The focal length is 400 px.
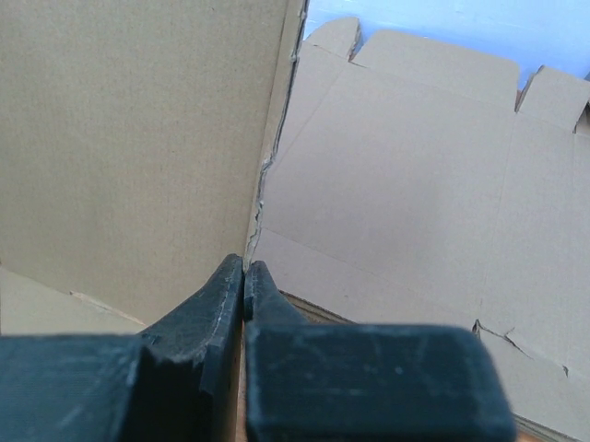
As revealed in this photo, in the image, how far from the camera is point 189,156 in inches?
6.64

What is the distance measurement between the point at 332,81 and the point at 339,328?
0.43m

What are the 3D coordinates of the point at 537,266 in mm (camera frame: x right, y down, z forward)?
(183, 34, 314)

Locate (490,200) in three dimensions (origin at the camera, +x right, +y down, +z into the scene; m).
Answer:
(0.166, -0.018, 0.350)

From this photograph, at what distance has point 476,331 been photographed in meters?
0.27

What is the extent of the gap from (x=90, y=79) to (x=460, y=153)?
0.33m

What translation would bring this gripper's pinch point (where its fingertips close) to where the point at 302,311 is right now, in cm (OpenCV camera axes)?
(2.3, 4.1, 10.8)

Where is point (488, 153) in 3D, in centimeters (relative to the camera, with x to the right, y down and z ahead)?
(18.0, -6.4, 38.5)

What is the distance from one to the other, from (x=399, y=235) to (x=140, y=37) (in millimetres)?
236

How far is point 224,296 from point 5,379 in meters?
0.07

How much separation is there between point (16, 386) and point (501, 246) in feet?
1.13

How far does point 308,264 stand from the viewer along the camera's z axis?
281 millimetres

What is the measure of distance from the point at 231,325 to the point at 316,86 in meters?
0.38

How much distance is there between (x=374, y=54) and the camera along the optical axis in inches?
17.98

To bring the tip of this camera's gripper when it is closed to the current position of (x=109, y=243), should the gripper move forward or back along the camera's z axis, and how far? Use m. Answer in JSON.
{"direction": "forward", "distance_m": 0.066}

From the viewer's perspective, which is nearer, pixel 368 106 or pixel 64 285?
pixel 64 285

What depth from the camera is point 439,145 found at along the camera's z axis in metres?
0.38

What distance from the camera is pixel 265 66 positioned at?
0.453 feet

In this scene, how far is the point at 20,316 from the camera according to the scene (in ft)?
0.81

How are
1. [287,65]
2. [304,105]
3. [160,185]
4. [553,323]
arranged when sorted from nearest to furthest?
[287,65] < [160,185] < [553,323] < [304,105]

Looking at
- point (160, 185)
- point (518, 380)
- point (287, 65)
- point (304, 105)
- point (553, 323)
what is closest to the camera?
point (287, 65)

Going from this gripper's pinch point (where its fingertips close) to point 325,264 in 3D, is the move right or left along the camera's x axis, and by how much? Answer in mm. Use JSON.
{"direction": "right", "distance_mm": 40}

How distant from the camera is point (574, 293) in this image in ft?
0.99

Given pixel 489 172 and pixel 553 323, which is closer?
pixel 553 323

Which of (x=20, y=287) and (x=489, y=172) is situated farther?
(x=489, y=172)

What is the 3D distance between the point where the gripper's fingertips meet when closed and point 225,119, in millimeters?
58

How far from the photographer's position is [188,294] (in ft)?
0.71
